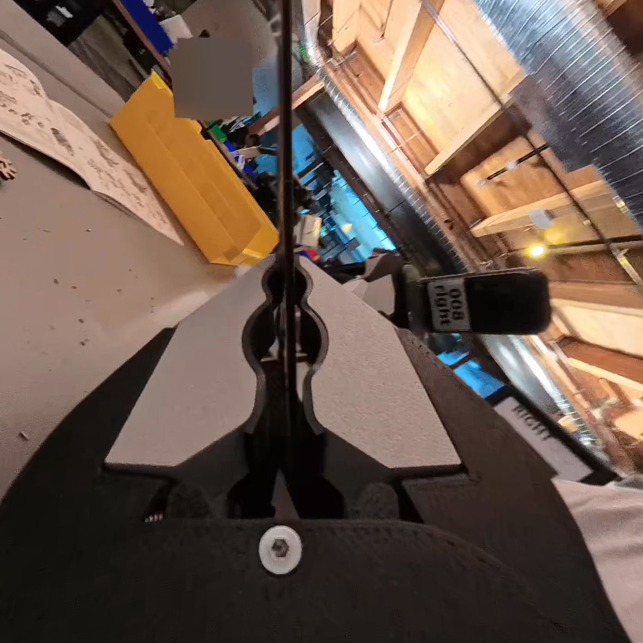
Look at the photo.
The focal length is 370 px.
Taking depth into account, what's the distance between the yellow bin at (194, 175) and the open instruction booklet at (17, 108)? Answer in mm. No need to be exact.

From the yellow bin at (194, 175) to the open instruction booklet at (17, 108) it is 255 millimetres.

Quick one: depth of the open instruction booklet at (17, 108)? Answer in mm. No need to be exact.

The estimated depth of the open instruction booklet at (17, 108) from the camera is 269 millimetres.

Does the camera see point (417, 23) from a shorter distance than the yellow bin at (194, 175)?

Nope

